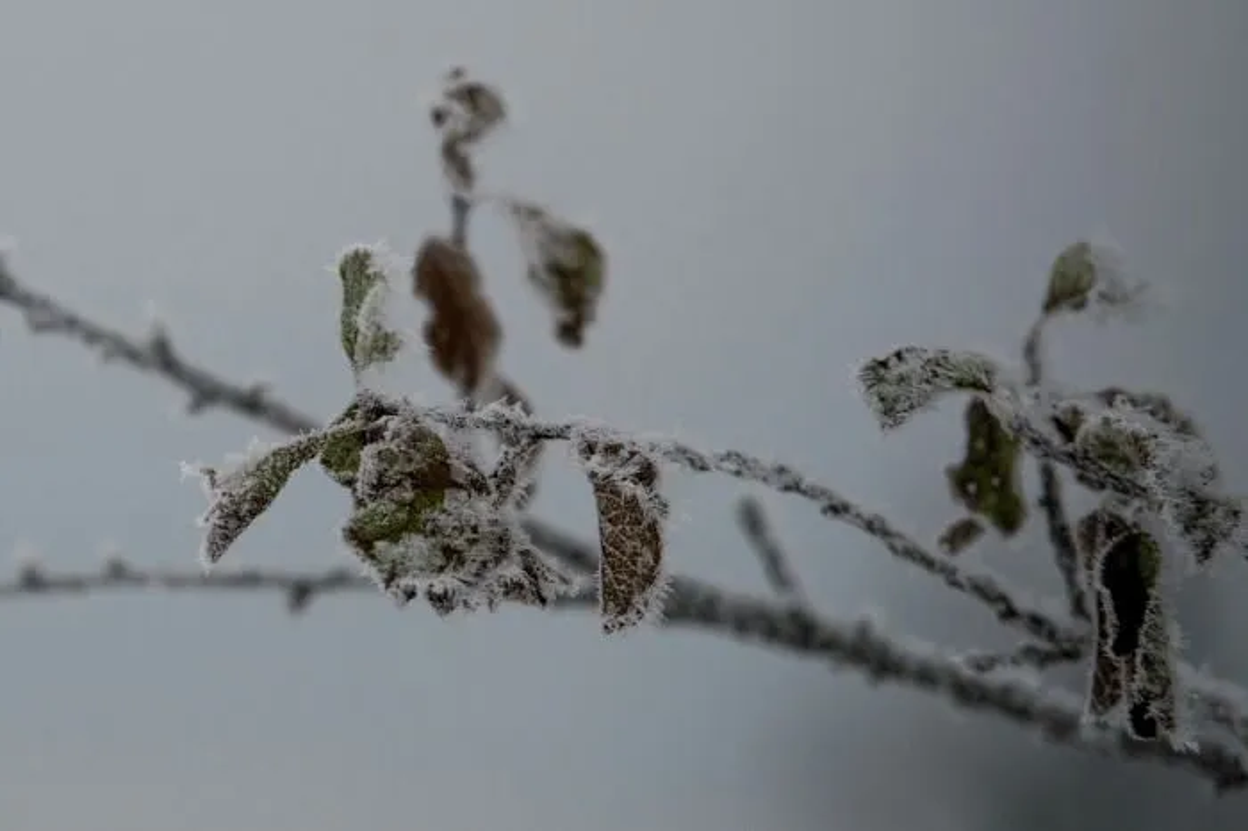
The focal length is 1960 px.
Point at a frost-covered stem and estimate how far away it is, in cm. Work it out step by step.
Location: (772, 482)
Edge pixels: (409, 402), (1077, 632)
Size in pixels = √((1077 - 409)² + (632 - 402)²) = 706 px
True size ≈ 10.8 cm
Depth = focal length × true size / size in pixels = 1960 × 10.8 / 706 = 30.0 cm
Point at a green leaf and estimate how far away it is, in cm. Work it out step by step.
Location: (396, 494)
Edge pixels: (378, 578), (418, 421)
Size in pixels = √((418 - 378)² + (578 - 421)²) = 162 px
True size ≈ 2.3 cm
Depth = focal length × true size / size in pixels = 1960 × 2.3 / 162 = 27.8 cm
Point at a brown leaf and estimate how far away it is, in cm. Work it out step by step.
Location: (1129, 626)
Edge pixels: (1106, 509), (1149, 739)
Size in pixels = √((1149 - 1106)² + (739 - 509)²) = 234 px
True size ≈ 3.6 cm
Depth = focal length × true size / size in pixels = 1960 × 3.6 / 234 = 30.2 cm
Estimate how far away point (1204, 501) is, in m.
0.29
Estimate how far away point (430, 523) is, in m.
0.28
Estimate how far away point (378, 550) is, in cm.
27.4
